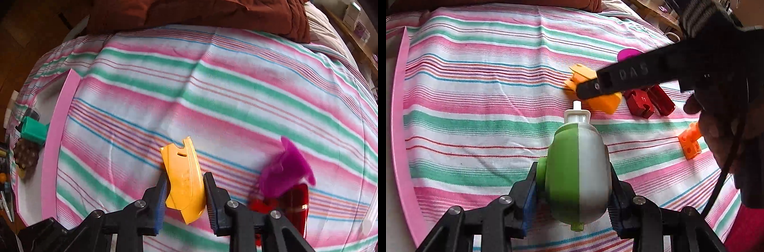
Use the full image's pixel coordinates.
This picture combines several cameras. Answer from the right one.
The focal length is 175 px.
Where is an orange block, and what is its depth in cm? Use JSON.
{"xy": [690, 142], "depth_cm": 20.2}
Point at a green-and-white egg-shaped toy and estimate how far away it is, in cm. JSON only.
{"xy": [577, 172], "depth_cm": 9.0}
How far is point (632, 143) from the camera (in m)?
0.185
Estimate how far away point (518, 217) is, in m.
0.070
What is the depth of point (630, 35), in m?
0.367
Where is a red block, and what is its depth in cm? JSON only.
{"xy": [648, 101], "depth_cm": 22.0}
